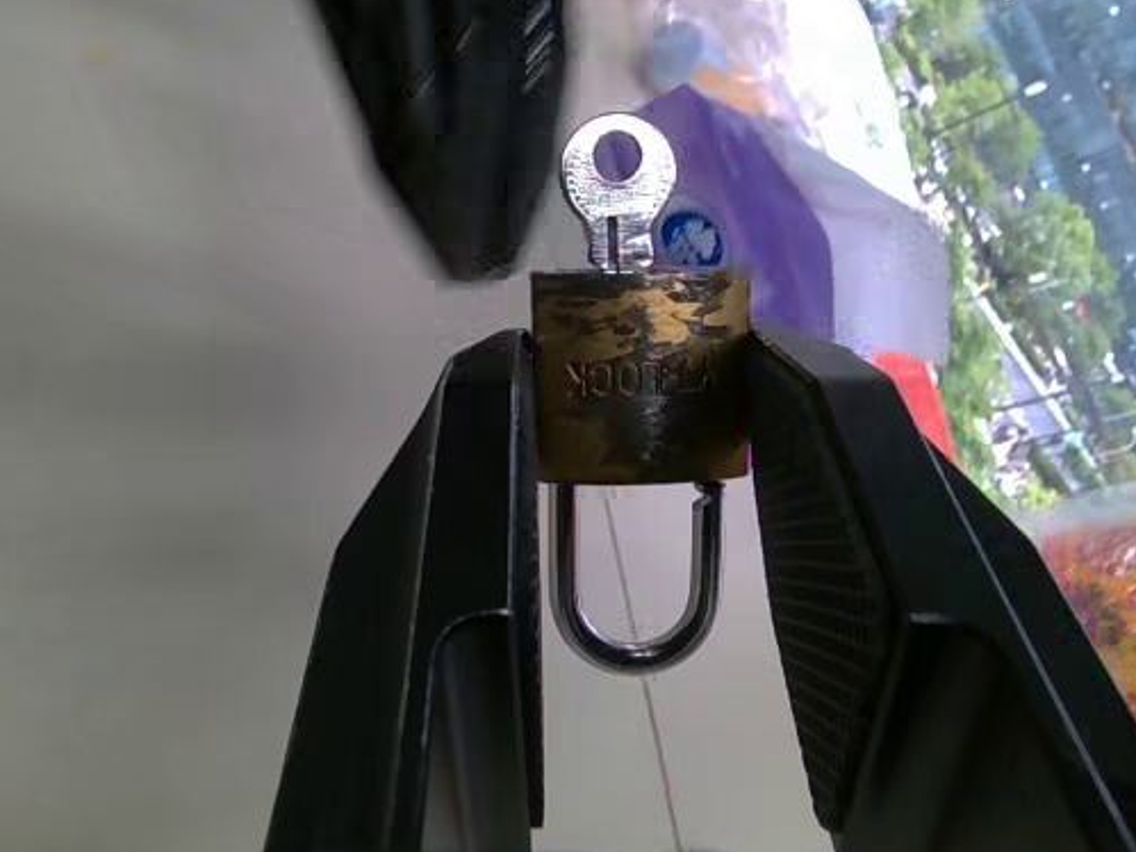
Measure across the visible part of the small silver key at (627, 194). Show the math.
Actual size ≈ 1.2 cm
Edge pixels: (561, 176), (664, 205)
Size in the image = √((664 - 561)² + (205 - 176)²) = 107 px
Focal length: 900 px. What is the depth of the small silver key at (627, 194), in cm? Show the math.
Distance = focal length · actual size / size in the image = 900 · 1.2 / 107 = 10.1 cm
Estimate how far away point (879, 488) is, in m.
0.066
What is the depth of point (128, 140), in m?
0.205
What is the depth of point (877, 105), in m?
0.410
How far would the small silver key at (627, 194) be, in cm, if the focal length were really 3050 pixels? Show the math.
Distance = focal length · actual size / size in the image = 3050 · 1.2 / 107 = 34.2 cm
